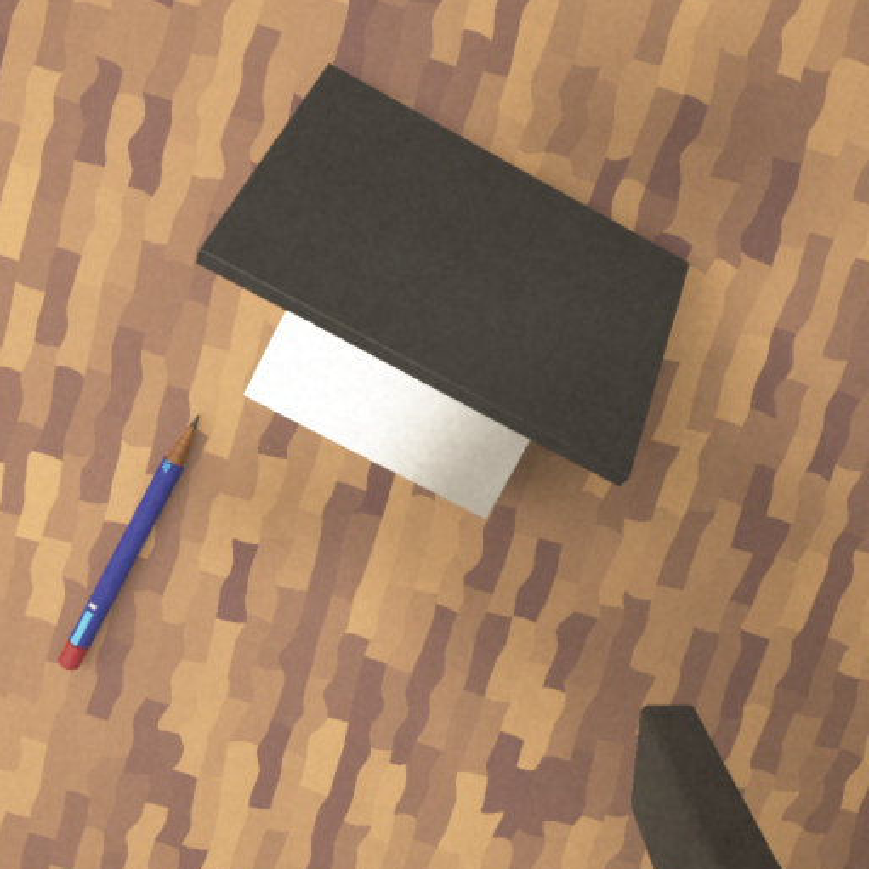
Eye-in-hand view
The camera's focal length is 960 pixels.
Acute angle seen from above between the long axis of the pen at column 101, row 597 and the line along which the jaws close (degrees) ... 61
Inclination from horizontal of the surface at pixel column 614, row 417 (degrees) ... 41
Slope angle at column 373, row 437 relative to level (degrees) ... 0
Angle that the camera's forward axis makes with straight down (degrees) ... 9
